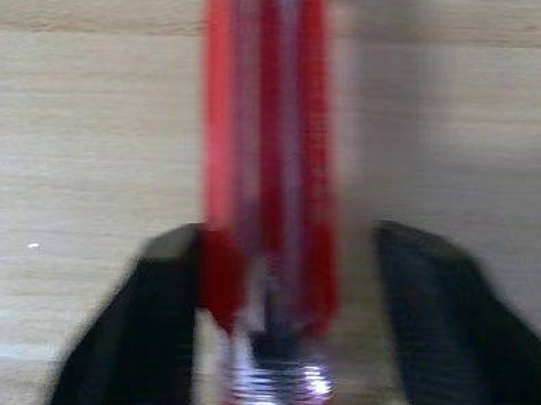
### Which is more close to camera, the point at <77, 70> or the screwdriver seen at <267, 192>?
The screwdriver seen at <267, 192>

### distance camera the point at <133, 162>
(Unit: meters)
0.113 m

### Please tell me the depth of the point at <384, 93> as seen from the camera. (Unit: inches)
4.5 in

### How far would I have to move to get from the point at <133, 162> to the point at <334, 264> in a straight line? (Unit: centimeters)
4.7 cm

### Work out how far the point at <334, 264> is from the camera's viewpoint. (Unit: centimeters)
9.8 cm

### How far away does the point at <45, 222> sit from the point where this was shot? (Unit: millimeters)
112 mm

